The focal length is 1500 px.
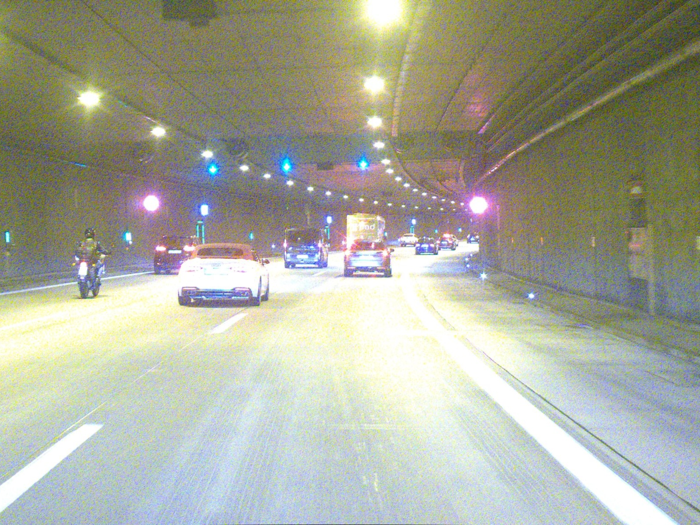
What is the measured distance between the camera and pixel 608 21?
25.1 metres

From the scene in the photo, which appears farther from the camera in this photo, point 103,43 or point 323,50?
point 323,50

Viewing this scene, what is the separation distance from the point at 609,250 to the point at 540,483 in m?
22.7

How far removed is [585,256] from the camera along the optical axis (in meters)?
35.3

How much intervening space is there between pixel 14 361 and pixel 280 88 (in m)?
18.6

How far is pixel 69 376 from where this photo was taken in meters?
16.2

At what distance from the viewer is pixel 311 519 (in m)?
8.25

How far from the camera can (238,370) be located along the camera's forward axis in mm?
17188

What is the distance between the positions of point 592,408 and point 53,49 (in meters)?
16.3

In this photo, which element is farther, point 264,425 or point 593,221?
point 593,221

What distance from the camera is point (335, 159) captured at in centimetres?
7076

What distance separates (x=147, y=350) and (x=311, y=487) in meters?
10.9

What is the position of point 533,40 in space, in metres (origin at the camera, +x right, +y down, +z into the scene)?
(3.43, -4.14, 28.11)

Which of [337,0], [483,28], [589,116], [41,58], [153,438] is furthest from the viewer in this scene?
[589,116]

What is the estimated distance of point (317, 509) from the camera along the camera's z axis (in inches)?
334

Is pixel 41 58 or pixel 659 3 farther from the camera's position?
pixel 41 58

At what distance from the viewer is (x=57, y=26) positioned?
24.4 meters

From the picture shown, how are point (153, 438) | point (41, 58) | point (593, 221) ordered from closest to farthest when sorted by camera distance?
point (153, 438)
point (41, 58)
point (593, 221)

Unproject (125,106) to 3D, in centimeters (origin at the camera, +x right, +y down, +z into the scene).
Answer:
(-589, -407, 3932)

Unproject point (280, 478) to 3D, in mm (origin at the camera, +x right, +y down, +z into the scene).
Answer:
(-440, 1360, 9508)

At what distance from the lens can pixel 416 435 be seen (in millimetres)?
11789

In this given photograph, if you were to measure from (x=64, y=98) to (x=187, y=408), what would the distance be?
24.7 metres

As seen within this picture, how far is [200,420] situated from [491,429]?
2.46 metres
